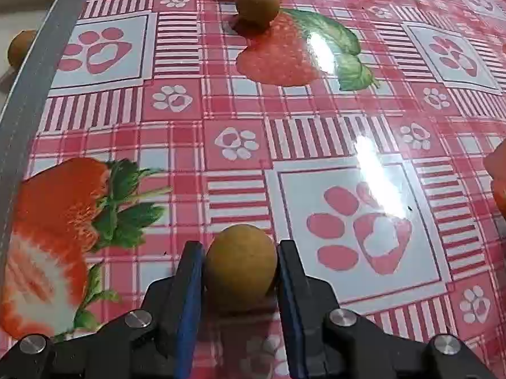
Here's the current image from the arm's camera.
<question>how wide would u say the round brown-green fruit seen at 241,259 is
Measure in cm. Answer in JSON.</question>
<answer>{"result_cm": 2}</answer>
<question>need distance the round brown-green fruit seen at 241,259 to the brown fruit seen at 22,40
Measure in cm. Answer in JSON.</question>
<answer>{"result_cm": 16}</answer>
<question>which is nearer, the brown fruit seen at 22,40 or the round brown-green fruit seen at 241,259
Answer in JSON.</question>
<answer>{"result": "round brown-green fruit"}</answer>
